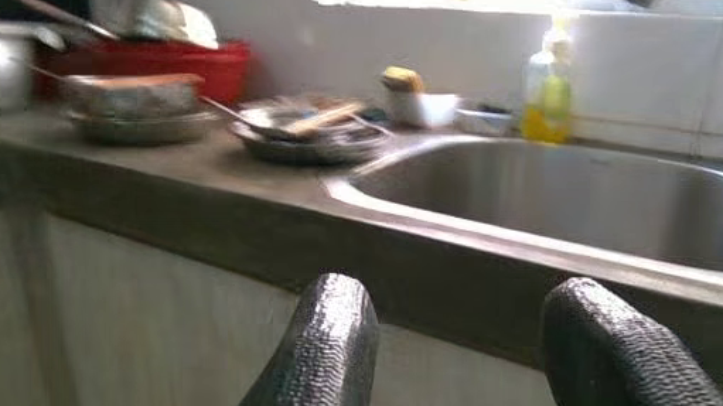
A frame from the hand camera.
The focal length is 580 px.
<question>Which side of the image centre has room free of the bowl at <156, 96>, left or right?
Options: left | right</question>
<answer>right</answer>
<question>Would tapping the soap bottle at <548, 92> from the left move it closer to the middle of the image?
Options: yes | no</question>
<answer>no</answer>
